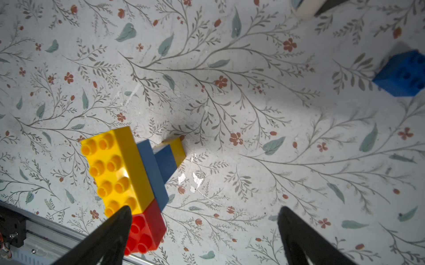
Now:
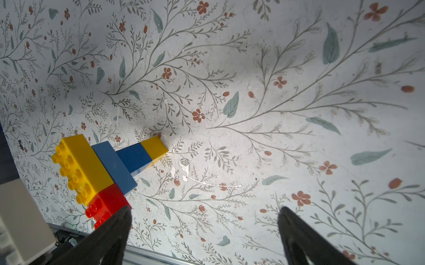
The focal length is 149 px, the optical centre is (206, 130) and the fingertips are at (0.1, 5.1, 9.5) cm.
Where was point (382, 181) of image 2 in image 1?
[353, 243]
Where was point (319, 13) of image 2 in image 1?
[374, 113]
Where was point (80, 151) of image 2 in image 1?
[129, 152]
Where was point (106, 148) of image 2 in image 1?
[148, 150]
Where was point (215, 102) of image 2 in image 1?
[260, 135]
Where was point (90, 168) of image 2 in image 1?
[137, 178]
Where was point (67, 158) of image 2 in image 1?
[112, 158]
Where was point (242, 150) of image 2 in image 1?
[264, 186]
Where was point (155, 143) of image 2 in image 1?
[178, 146]
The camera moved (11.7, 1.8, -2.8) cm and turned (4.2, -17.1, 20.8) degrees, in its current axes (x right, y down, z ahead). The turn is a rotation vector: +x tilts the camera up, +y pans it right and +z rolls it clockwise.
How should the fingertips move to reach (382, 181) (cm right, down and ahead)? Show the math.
Match in image 1: (353, 243)
Lens distortion: small
Without the rotation = (353, 243) rotated by (-4.2, 17.1, -20.8) degrees = (569, 223)
Shift in x = 569 - 382 = 187 px
Pixels from centre = 569 - 206 = 363 px
Depth = (focal length * move right - pixels from centre * move ahead) / shift = (149 * 11.7 - 363 * (-2.8)) / 187 = (1743.3 - (-1016.4)) / 187 = 2759.7 / 187 = 14.8 cm
Right of the camera: about 17.6 cm
Down from the camera: about 4.8 cm
From the fingertips = (right, down, depth) - fingertips = (17.6, 4.8, 14.8) - (0.1, 5.1, 9.5) = (17.5, -0.3, 5.3) cm
Between the fingers? no
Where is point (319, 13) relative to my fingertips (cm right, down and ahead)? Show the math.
Match in image 1: (374, 113)
Lens distortion: small
Without the rotation = (374, 113) rotated by (-4.2, 17.1, -20.8) degrees = (493, 18)
Shift in x = 493 - 319 = 174 px
Pixels from centre = 493 - 206 = 287 px
Depth = (focal length * move right - pixels from centre * move ahead) / shift = (149 * 11.7 - 287 * (-2.8)) / 174 = (1743.3 - (-803.6)) / 174 = 2546.9 / 174 = 14.6 cm
Right of the camera: about 11.2 cm
Down from the camera: about -10.7 cm
From the fingertips = (right, down, depth) - fingertips = (11.2, -10.7, 14.6) - (0.1, 5.1, 9.5) = (11.1, -15.8, 5.1) cm
Between the fingers? no
